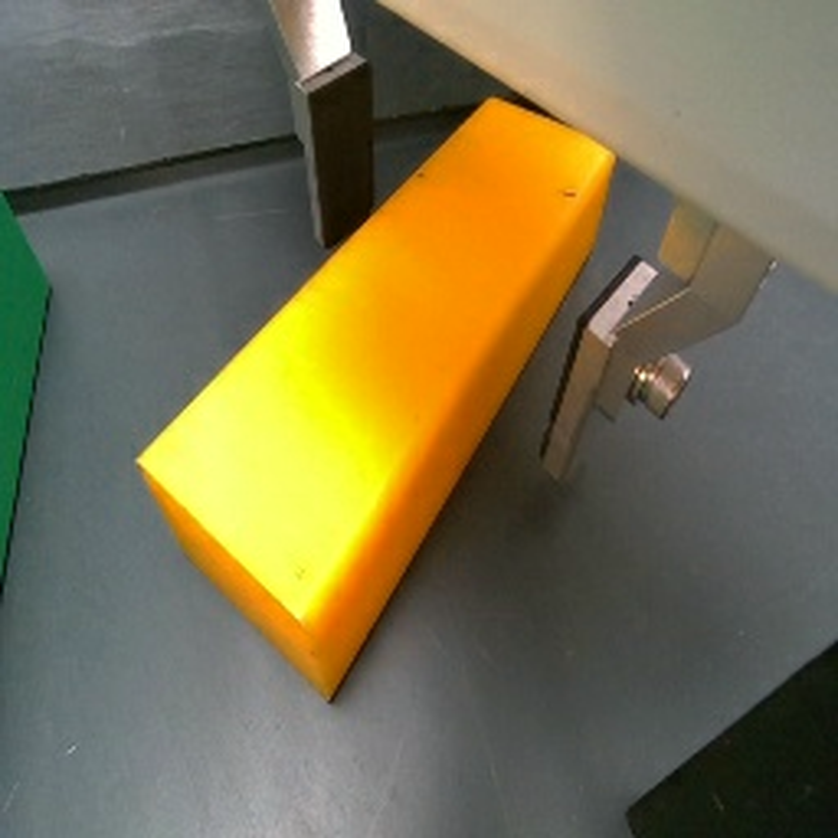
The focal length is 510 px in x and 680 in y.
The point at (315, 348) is 3.2 cm above the table.
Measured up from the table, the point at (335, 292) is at 3.2 cm.
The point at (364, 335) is 3.2 cm above the table.
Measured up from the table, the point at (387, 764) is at 0.0 cm.
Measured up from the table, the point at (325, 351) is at 3.2 cm.
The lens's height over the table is 11.6 cm.
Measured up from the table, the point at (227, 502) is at 3.2 cm.
